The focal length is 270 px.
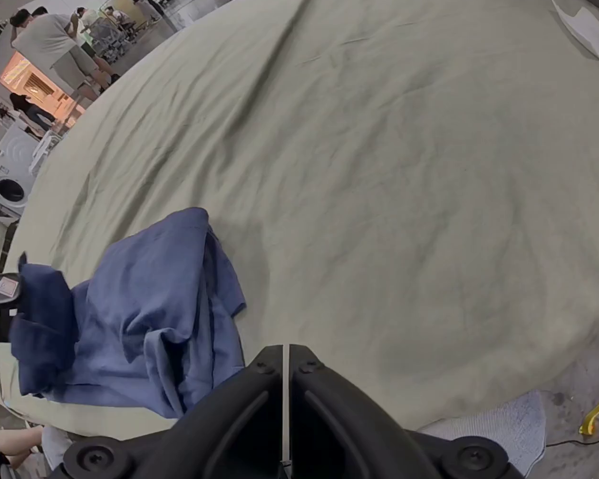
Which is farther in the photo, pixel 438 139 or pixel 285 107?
pixel 285 107

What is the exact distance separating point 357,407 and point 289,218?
15.9cm

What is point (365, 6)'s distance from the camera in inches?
12.78

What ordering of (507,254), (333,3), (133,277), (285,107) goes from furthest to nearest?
(333,3)
(285,107)
(133,277)
(507,254)

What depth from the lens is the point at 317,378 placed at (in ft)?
0.264

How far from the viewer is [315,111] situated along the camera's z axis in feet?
0.827

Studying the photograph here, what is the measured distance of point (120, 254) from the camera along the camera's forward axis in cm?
20.6

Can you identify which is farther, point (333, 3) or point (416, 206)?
point (333, 3)

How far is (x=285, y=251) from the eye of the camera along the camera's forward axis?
0.199 meters

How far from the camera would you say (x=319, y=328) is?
16.7cm

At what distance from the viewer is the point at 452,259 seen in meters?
0.153

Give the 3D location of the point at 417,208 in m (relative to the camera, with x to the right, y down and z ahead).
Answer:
(0.081, -0.021, 0.175)

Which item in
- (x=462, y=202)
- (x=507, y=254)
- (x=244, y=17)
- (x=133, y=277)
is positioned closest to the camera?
(x=507, y=254)

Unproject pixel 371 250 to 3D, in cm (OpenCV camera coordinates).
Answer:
(4.7, 0.7, 17.6)

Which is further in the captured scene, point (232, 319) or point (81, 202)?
point (81, 202)

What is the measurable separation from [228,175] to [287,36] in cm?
28.3

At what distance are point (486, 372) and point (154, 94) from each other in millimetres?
660

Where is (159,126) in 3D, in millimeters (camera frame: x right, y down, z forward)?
(-226, -186, 377)

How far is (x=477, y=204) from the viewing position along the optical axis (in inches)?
6.25

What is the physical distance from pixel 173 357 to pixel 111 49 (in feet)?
21.196

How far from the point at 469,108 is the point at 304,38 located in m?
0.272

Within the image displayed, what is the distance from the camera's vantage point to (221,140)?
0.935 feet

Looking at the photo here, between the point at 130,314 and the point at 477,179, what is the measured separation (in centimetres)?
27.2
